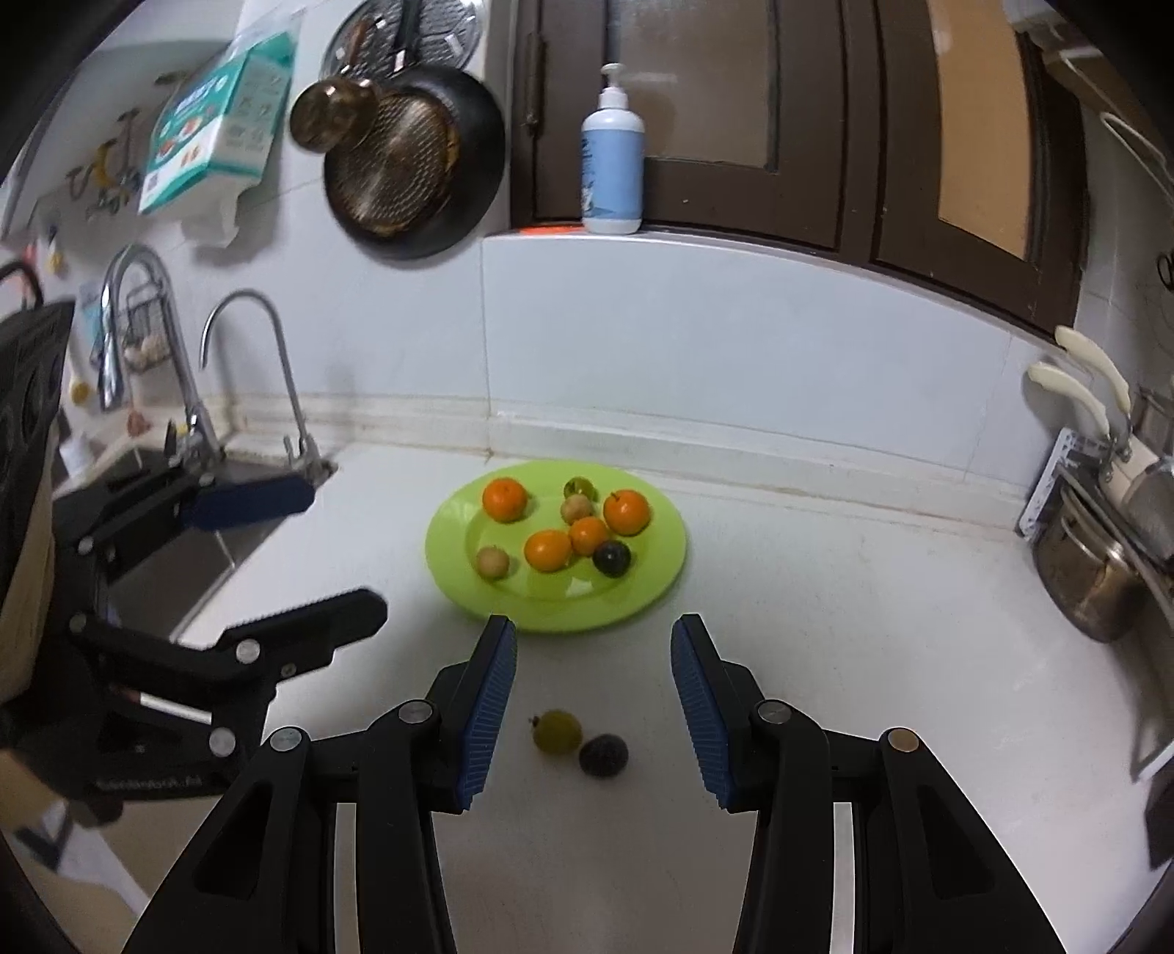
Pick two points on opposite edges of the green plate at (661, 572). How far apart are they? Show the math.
Physical size ≈ 21.6 cm
Edges: (424, 547), (687, 547)
Size in the image = 687 − 424 = 263 px
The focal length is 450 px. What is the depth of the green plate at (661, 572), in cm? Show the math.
Distance from the camera = focal length × physical size / size in the image = 450 × 21.6 / 263 = 37.0 cm
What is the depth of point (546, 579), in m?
0.350
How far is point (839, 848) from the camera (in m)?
0.174
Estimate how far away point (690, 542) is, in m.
0.397
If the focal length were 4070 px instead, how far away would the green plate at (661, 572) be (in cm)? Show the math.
Distance from the camera = focal length × physical size / size in the image = 4070 × 21.6 / 263 = 334.3 cm
